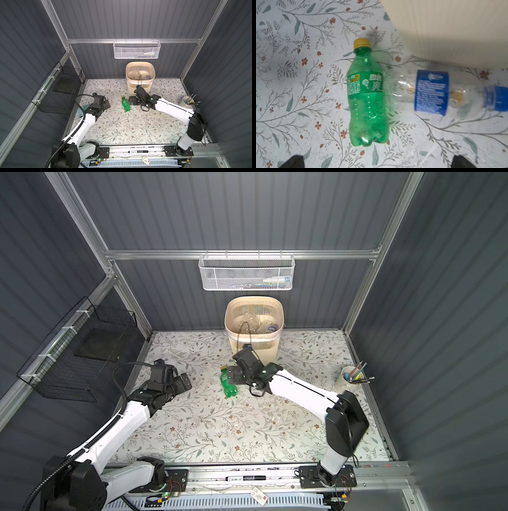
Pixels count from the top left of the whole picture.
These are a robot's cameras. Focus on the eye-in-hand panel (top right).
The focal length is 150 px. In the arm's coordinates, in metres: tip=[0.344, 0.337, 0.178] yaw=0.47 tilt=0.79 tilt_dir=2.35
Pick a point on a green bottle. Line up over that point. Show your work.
Green bottle: at (367, 97)
Going straight down, the gripper lands at: (406, 137)
Gap right in the picture ≈ -0.046 m
Gap up in the picture ≈ 0.055 m
Picture right, in the arm's axes = (cos(yaw), sin(yaw)) = (cos(0.47), sin(0.47)) = (0.892, 0.453)
Picture up, in the arm's axes = (-sin(yaw), cos(yaw)) = (-0.453, 0.892)
Move = gap right × picture right + gap up × picture up = -0.046 × (0.892, 0.453) + 0.055 × (-0.453, 0.892) = (-0.066, 0.028) m
Goal = tip + move = (0.344, 0.337) + (-0.066, 0.028) = (0.278, 0.365) m
Distance to move = √((-0.066)² + 0.028²) = 0.072 m
Lined up already (within 0.02 m)? 0.072 ≥ 0.02, so no
